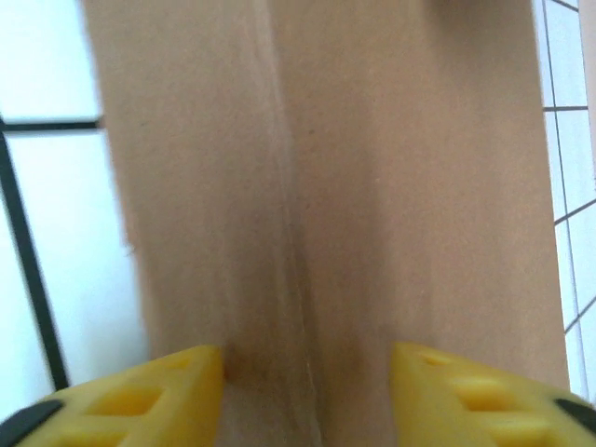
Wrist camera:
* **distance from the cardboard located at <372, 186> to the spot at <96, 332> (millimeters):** 90
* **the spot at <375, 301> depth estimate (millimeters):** 108
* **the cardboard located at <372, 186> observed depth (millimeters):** 106
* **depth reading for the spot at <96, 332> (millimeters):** 105
